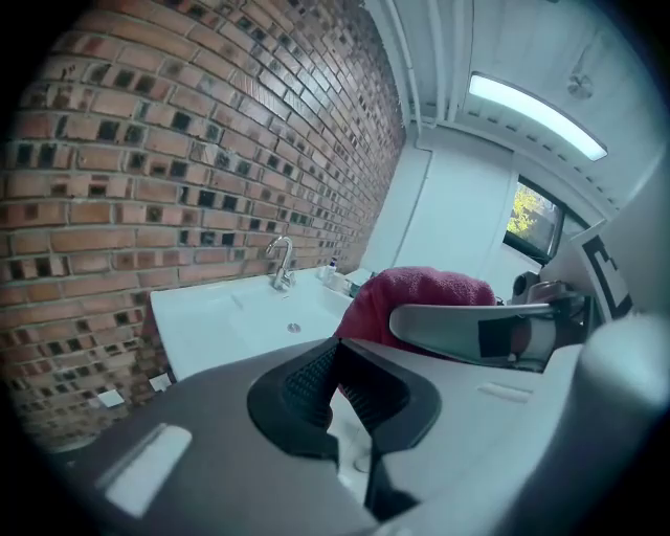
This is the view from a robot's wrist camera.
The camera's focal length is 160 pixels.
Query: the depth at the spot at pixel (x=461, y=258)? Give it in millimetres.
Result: 1435
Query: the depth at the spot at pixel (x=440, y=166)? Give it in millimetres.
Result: 1431
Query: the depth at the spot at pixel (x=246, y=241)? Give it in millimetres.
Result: 539
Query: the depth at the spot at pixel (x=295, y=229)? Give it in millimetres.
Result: 740
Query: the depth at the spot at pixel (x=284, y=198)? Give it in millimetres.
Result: 600
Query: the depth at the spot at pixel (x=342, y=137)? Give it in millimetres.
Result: 701
